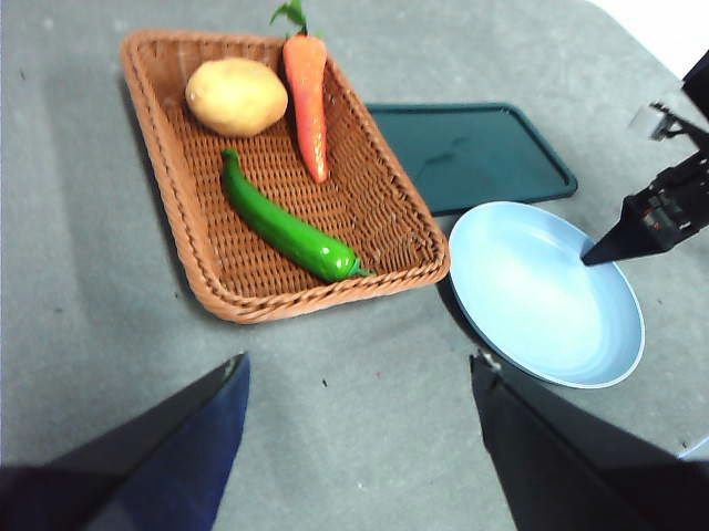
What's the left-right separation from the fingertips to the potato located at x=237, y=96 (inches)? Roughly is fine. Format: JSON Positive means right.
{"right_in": -4}
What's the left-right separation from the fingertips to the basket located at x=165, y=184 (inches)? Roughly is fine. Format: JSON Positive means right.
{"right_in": -5}
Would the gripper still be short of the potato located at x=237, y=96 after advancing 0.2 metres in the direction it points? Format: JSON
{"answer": true}
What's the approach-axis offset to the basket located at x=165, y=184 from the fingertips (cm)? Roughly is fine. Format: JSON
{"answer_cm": 22}
